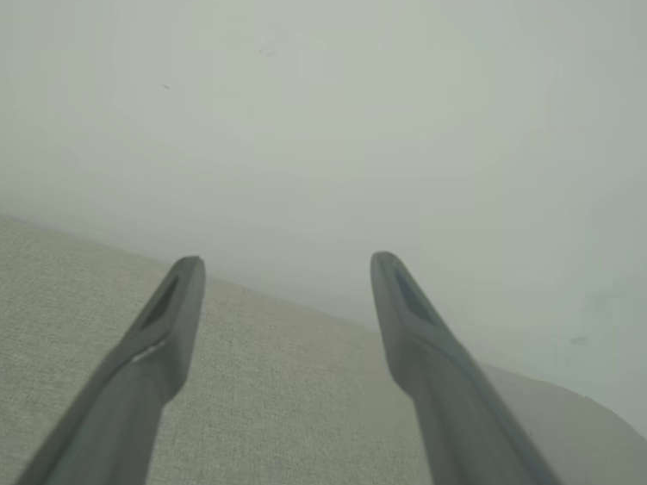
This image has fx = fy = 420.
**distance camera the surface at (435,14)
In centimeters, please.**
55.3 centimeters.

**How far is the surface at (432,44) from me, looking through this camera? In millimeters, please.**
567 millimeters.

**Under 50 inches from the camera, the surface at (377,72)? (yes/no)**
Yes.

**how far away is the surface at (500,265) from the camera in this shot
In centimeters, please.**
72.4 centimeters.

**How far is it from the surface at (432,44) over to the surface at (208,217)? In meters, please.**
0.395 meters.

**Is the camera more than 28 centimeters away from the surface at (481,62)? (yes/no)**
Yes.

